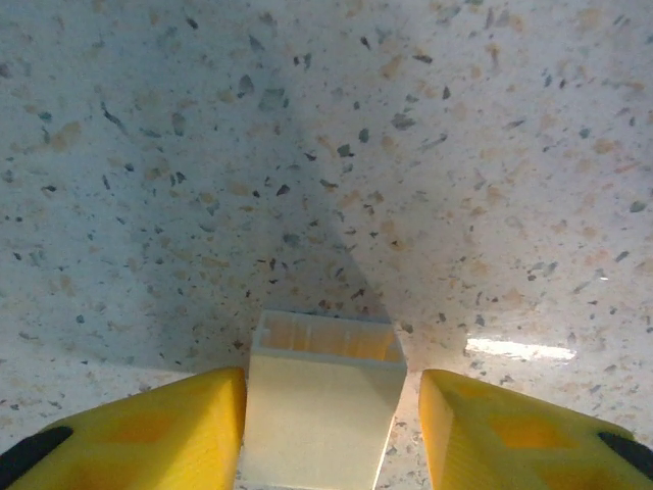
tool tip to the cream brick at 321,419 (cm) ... 1.1
